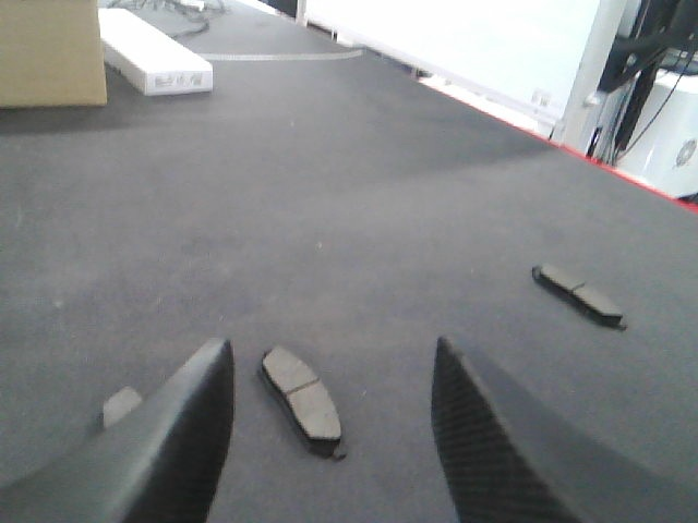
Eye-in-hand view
**Question:** Is the spot at pixel (182,36) out past 25 inches from the camera? True or false?
**Answer:** true

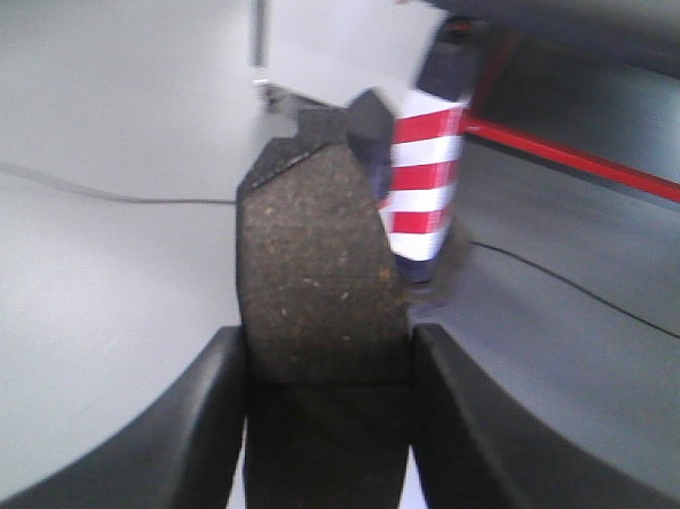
**Question:** Is the spot at pixel (108,2) out past 50 inches from the camera? True or false?
**Answer:** true

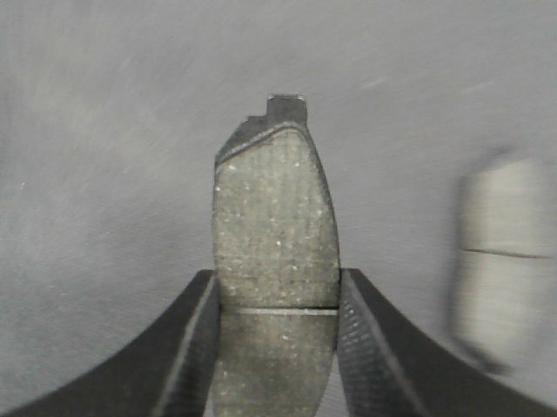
**Question:** Is the spot at pixel (384,175) out past 15 inches from the camera? True or false?
**Answer:** false

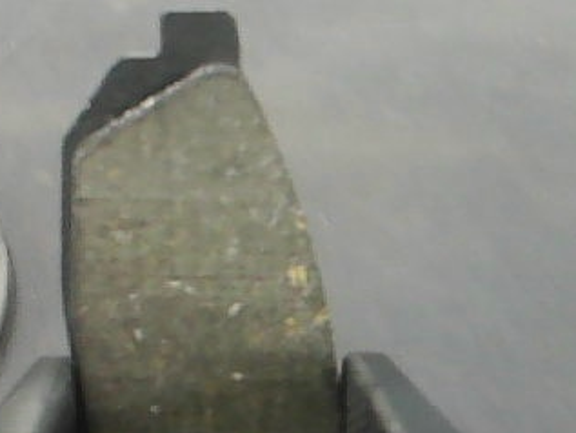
**Question:** Is the spot at pixel (40,179) out past 7.4 inches from the camera? True or false?
**Answer:** true

